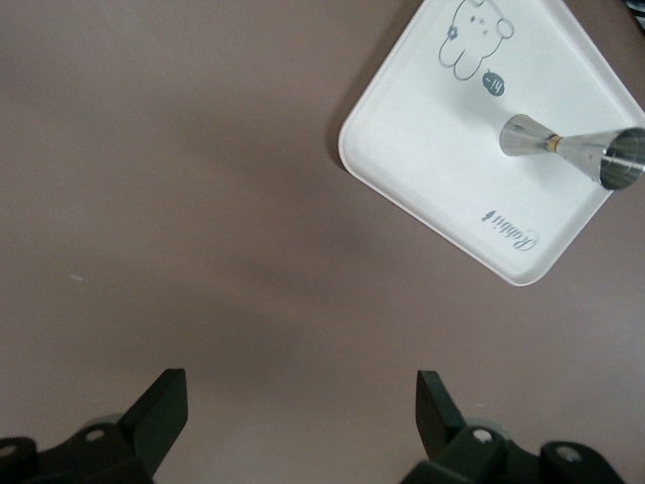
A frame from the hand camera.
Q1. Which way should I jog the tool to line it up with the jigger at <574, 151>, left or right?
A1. For the jigger at <574, 151>, it's right.

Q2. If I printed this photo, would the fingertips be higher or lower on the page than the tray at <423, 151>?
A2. In the photo, the fingertips appear lower than the tray at <423, 151>.

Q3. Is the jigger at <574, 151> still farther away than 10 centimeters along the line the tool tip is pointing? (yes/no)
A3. yes

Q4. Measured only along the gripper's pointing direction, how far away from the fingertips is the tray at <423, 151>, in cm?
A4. 21.4 centimeters or so.

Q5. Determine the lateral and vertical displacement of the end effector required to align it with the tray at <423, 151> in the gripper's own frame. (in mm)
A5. The alignment correction needed for the tray at <423, 151> in gripper coordinates is 102 millimeters to the right and 133 millimeters up.

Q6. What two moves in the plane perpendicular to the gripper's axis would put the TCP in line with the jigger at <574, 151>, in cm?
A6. The gripper should go 20.9 centimeters to the right and 12.5 centimeters up.

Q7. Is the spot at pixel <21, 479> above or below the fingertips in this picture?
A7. In the picture, the spot at pixel <21, 479> is below the fingertips.

